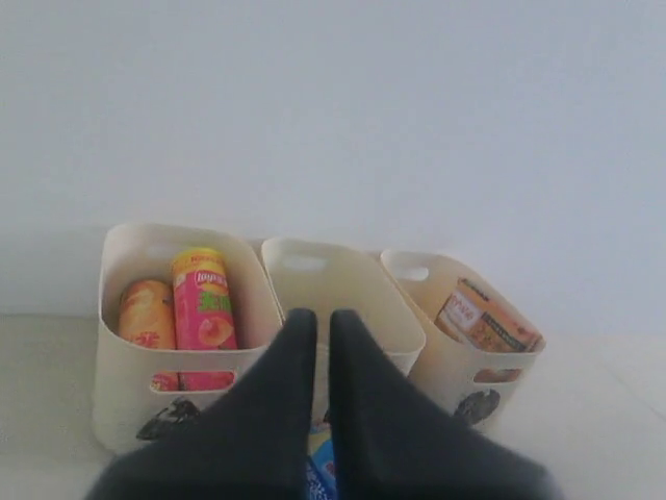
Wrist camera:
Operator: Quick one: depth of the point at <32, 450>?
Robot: 0.483 m.
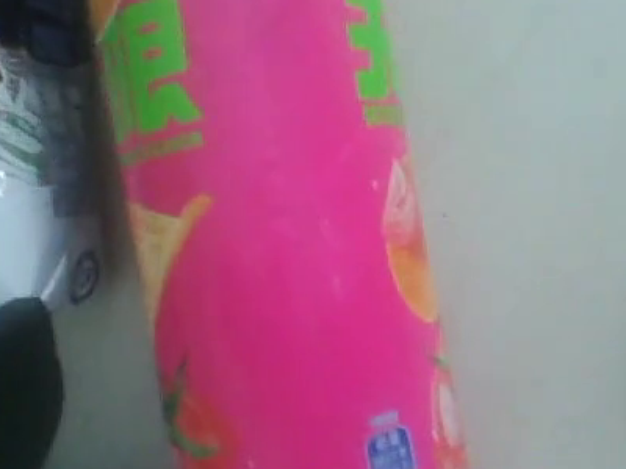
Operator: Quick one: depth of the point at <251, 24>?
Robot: 0.151 m.
